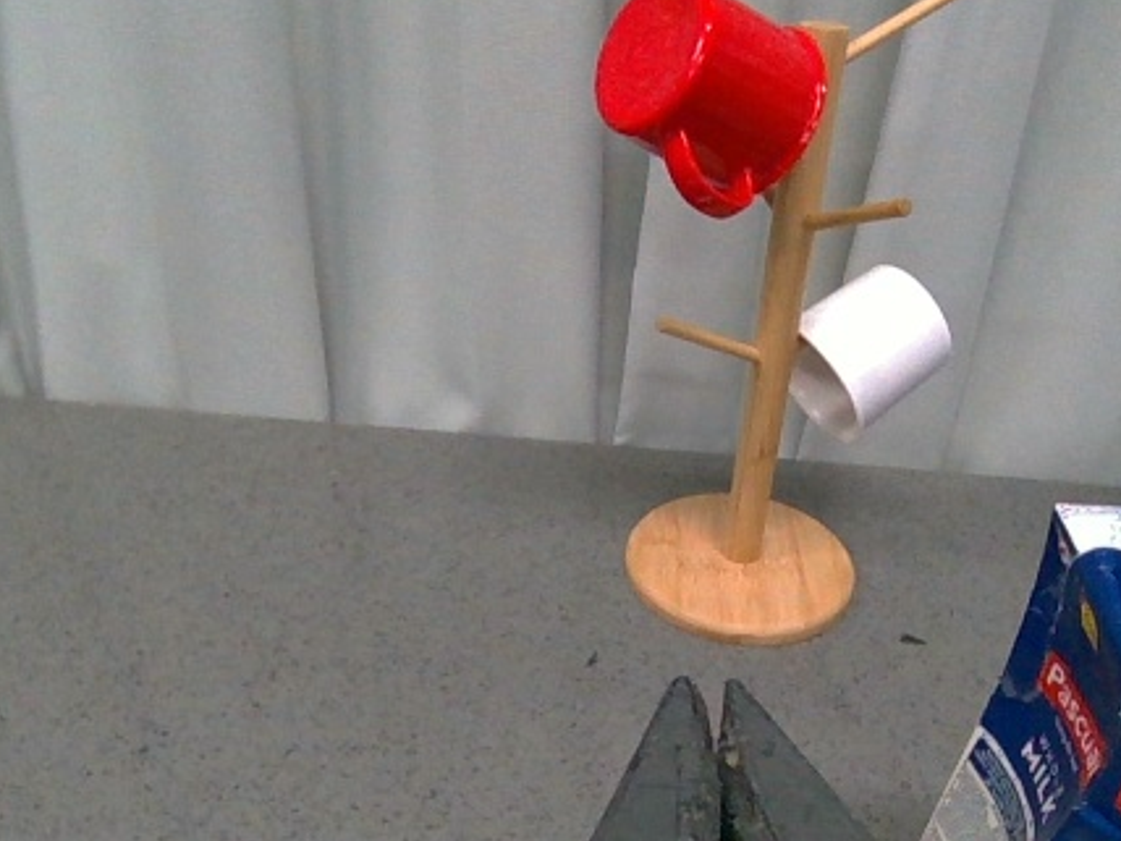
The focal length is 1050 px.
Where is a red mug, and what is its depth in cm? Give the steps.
Location: (721, 87)
Edge pixels: (629, 1), (794, 162)
Apparent size = √((794 - 629)² + (162 - 1)²) = 231 px
Physical size ≈ 9.2 cm
Depth = focal length · physical size / apparent size = 1050 · 9.2 / 231 = 41.8 cm
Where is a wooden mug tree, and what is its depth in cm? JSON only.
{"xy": [734, 561], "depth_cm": 58.9}
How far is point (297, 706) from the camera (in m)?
0.49
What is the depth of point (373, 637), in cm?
53.4
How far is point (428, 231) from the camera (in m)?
0.65
